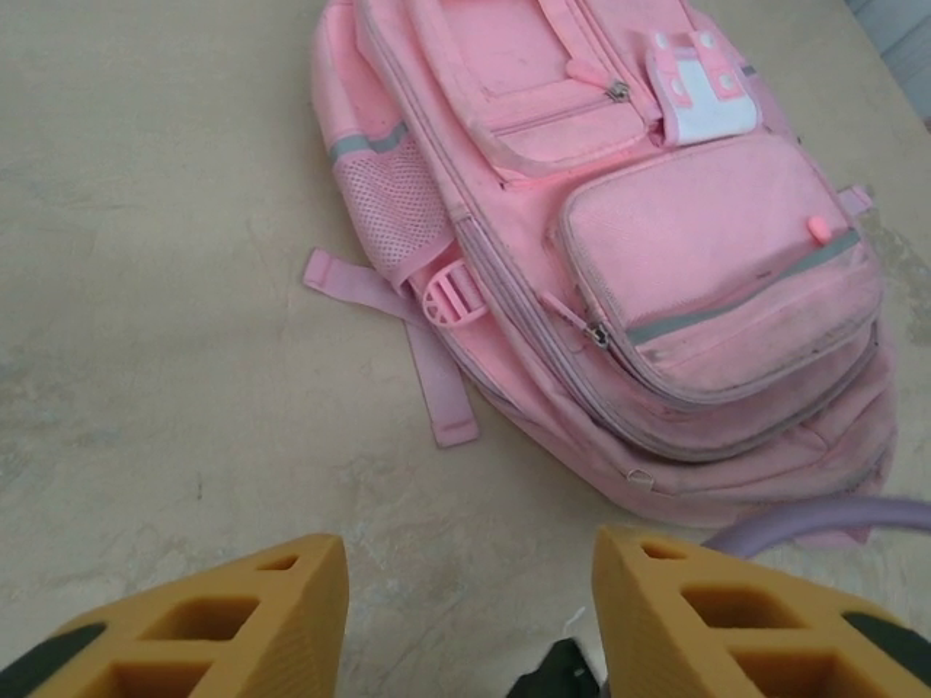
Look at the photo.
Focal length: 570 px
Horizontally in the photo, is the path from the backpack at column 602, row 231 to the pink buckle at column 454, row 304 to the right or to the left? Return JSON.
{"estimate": "left"}

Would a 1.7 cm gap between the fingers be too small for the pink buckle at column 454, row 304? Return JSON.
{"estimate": true}

